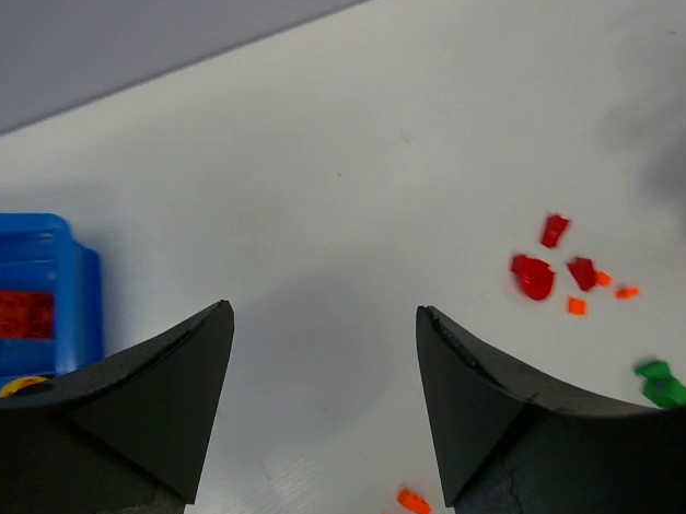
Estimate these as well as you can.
Pixel (162, 278) sits 33 centimetres from the camera.
Looking through the camera, pixel (421, 118) is about 43 centimetres away.
Seen from the camera, pixel (207, 458) lies at a depth of 32 centimetres.
